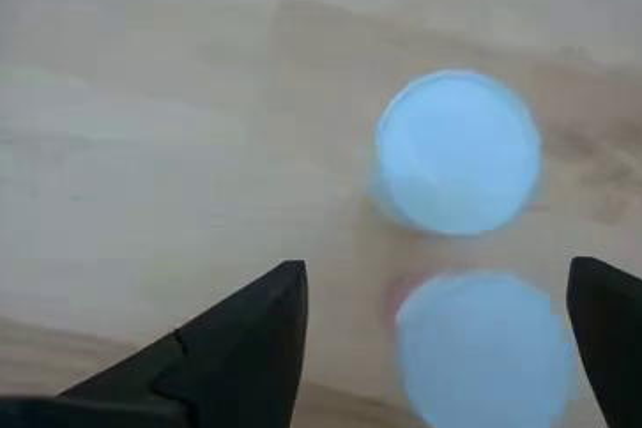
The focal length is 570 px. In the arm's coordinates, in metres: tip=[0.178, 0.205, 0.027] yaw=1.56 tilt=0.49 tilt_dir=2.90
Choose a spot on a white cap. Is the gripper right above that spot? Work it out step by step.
White cap: at (489, 356)
Spot straight below the gripper: (438, 286)
Error right in the image ~ 0.003 m
Error up in the image ~ -0.010 m
Image right, in the arm's axes = (cos(yaw), sin(yaw)) = (cos(1.56), sin(1.56)) = (0.011, 1.000)
Image up, in the arm's axes = (-sin(yaw), cos(yaw)) = (-1.000, 0.011)
Move = error right * image right + error up * image up = 0.003 * (0.011, 1.000) + (-0.010) * (-1.000, 0.011) = (0.010, 0.003) m
Goal = tip + move = (0.178, 0.205) + (0.010, 0.003) = (0.188, 0.208) m
Distance to move = sqrt(0.010**2 + 0.003**2) = 0.010 m
Lined up (within 0.02 m)? 0.010 < 0.02, so yes
